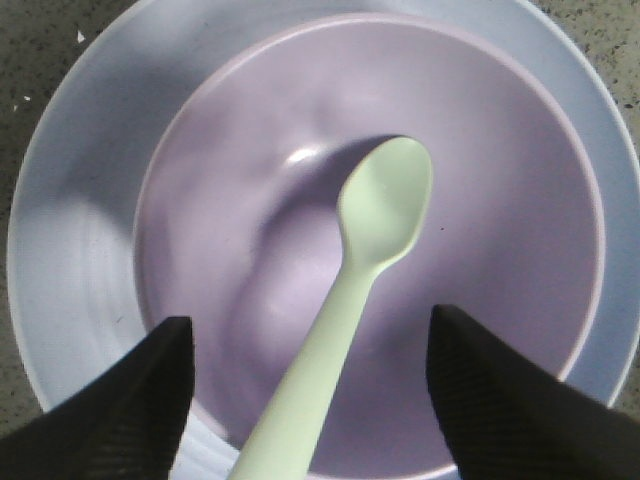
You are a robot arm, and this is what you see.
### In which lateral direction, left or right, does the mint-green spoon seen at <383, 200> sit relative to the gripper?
Right.

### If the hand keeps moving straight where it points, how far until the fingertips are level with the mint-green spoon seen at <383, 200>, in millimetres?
Roughly 69 mm.

